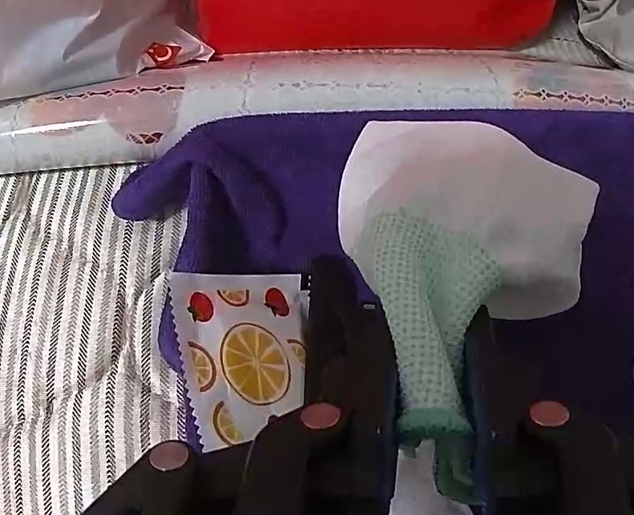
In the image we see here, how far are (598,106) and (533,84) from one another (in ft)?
0.130

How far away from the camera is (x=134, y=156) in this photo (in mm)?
225

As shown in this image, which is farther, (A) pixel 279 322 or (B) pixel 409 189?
(A) pixel 279 322

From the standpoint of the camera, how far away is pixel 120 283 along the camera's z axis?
0.214m

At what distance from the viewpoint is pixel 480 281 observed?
0.118m

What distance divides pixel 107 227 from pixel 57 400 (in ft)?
0.283

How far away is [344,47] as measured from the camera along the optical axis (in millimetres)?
279

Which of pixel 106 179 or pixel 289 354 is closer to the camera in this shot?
pixel 289 354

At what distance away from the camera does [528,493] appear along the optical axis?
6.4cm

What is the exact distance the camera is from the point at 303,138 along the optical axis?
21.1 centimetres

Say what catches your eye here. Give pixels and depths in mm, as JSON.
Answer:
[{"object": "bunched green dotted cloth", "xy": [428, 279], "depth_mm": 117}, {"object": "citrus-print sachet", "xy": [241, 351], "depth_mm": 166}, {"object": "white cloth", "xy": [484, 199], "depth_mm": 136}]

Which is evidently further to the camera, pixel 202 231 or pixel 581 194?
pixel 202 231

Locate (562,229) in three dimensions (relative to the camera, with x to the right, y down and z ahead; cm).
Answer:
(7.8, -0.8, 14.4)

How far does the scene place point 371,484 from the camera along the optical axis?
0.232 feet

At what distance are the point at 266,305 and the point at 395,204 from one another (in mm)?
72

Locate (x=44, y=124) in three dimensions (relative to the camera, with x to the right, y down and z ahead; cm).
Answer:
(-13.9, -5.9, 21.2)

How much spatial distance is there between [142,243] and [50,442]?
0.102m

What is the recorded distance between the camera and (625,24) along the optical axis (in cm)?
25.5
